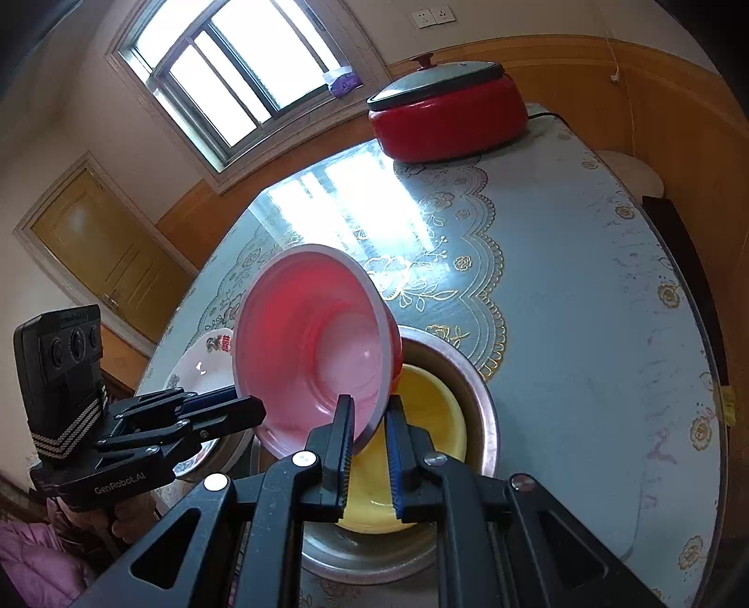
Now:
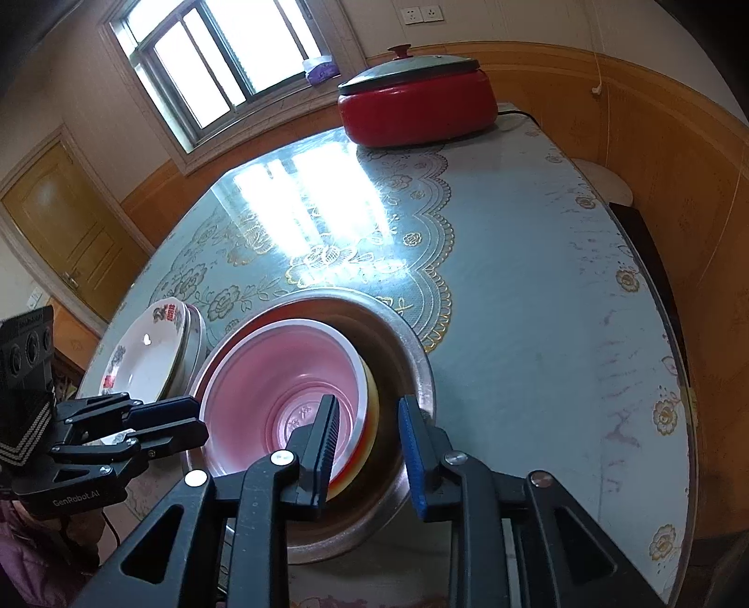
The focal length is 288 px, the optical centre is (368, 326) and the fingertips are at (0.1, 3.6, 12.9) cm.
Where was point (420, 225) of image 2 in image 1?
[469, 248]
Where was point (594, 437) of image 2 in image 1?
[636, 458]
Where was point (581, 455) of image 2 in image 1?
[625, 475]
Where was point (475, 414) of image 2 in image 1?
[536, 446]
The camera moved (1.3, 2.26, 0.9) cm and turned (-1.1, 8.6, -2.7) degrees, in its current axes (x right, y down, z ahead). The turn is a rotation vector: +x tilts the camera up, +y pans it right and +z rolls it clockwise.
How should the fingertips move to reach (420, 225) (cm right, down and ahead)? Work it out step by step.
In image 1: (469, 248)
Lens distortion: small
Corrected for the turn = (469, 248) rotated by (1.1, -8.6, 2.7) degrees = (426, 249)
Disparity in y = 249 - 225 = 24 px
Pixels from centre = 249 - 326 = -77 px
Depth = (focal length * move down - pixels from centre * move ahead) / disparity = (288 * 2.26 - (-77) * 0.9) / 24 = (650.88 - (-69.3)) / 24 = 720.18 / 24 = 30.0 cm
Right of the camera ≈ 5.7 cm
Down from the camera ≈ -11.1 cm
From the fingertips = (right, down, depth) - fingertips = (5.7, -11.1, 30.0) - (0.1, 3.6, 12.9) = (5.6, -14.7, 17.1) cm
Would closing now pinch that exact spot? no
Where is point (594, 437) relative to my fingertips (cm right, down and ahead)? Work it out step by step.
In image 1: (636, 458)
Lens distortion: too large to triangulate
Depth by eye ≈ 13.3 cm
Right of the camera ≈ 14.6 cm
Down from the camera ≈ 7.2 cm
From the fingertips = (right, down, depth) - fingertips = (14.6, 7.2, 13.3) - (0.1, 3.6, 12.9) = (14.5, 3.6, 0.4) cm
Would closing now pinch that exact spot? no
